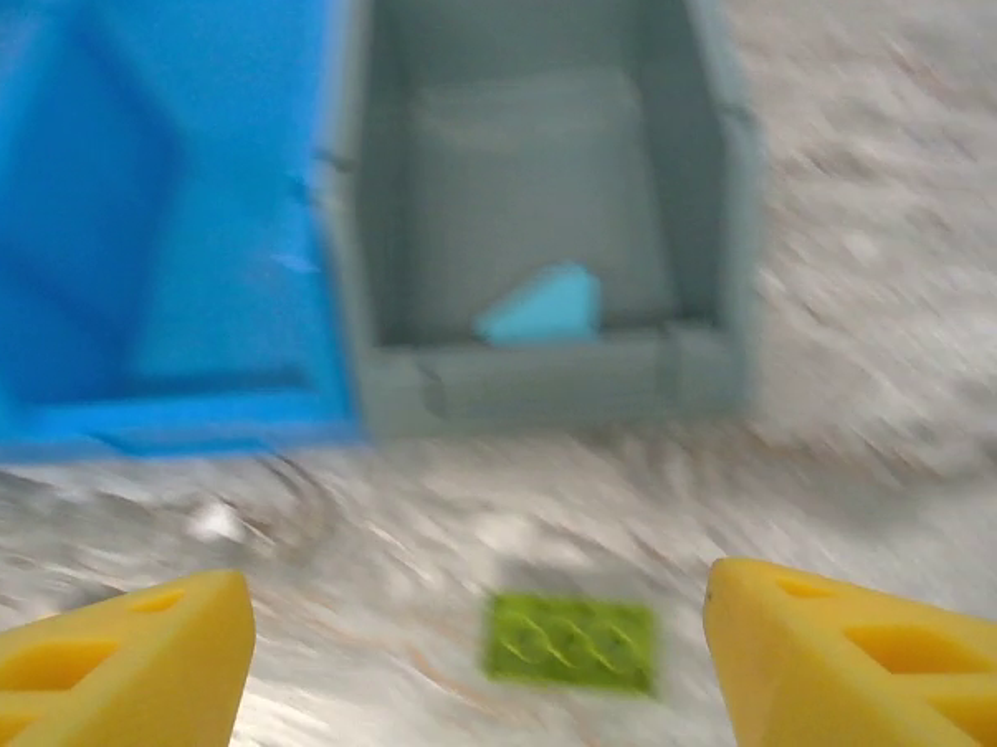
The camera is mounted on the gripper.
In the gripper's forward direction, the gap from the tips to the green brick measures 0.099 meters.
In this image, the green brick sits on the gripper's right.
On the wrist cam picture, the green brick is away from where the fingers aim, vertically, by 0.125 meters down.
